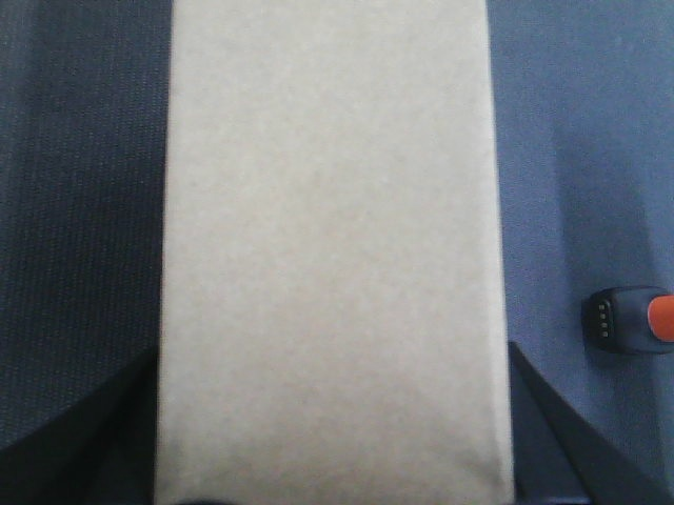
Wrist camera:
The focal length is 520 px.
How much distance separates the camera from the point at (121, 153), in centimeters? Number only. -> 20.9
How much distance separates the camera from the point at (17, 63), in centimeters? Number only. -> 19.8
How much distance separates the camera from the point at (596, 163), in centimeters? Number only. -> 33.4
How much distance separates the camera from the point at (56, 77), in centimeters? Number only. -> 20.4
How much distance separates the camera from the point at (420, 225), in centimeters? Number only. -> 8.0
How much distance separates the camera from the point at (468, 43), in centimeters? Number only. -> 8.6
